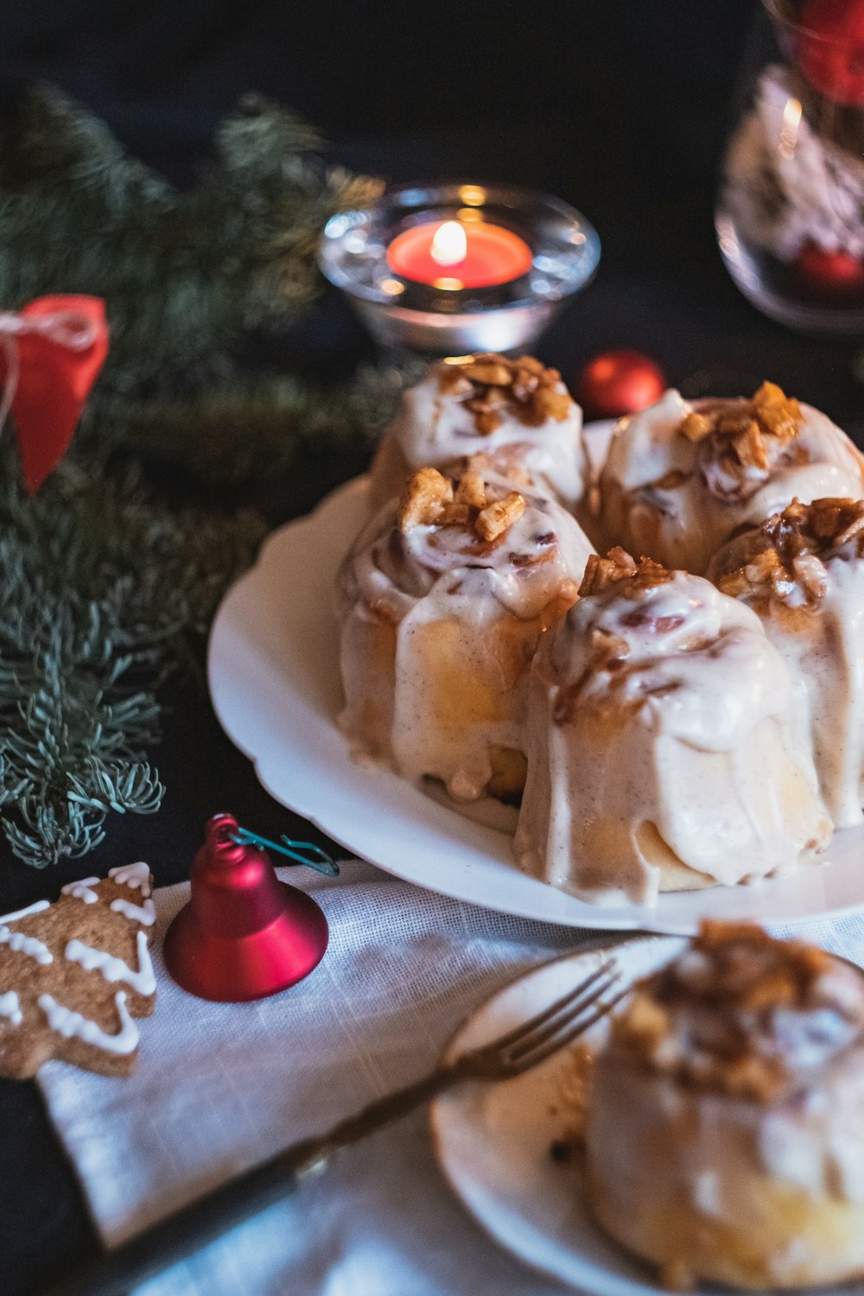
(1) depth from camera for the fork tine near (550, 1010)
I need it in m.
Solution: The fork tine near (550, 1010) sits about 0.40 m away.
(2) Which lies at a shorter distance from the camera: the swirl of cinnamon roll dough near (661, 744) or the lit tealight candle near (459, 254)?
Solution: Looks like the swirl of cinnamon roll dough.
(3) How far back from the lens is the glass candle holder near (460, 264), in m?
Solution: Looks like 0.58 m.
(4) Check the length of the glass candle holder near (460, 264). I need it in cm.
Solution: About 8 cm.
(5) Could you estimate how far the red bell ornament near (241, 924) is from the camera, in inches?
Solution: Maybe 17 in.
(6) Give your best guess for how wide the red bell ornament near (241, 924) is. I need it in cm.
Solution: 4 cm or so.
